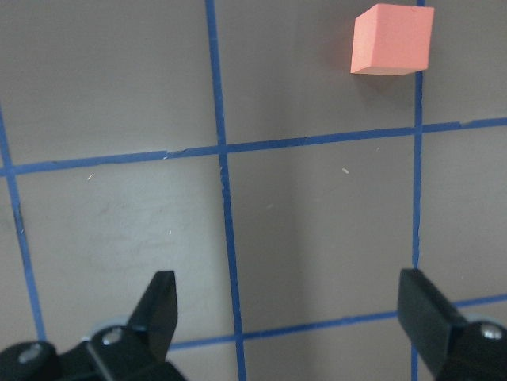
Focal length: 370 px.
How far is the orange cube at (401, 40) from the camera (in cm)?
39.9
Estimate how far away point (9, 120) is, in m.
0.404
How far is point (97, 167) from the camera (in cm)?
42.3
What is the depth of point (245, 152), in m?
0.437
